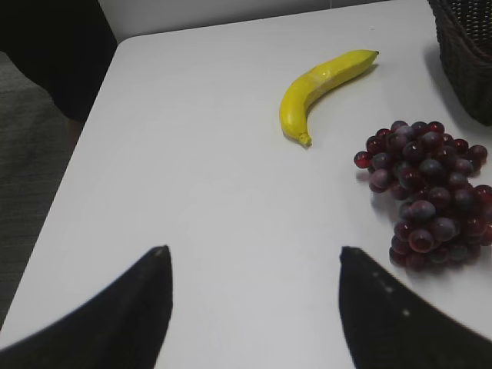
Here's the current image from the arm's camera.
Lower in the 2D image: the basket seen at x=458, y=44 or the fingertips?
the fingertips
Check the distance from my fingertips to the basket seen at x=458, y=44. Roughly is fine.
363 mm
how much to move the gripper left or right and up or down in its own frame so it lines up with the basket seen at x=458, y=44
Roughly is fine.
203 mm to the right, 61 mm up
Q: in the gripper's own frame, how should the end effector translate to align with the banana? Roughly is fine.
102 mm to the right, 24 mm up
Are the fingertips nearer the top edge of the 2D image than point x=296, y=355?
yes
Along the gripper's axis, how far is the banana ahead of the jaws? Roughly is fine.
395 mm
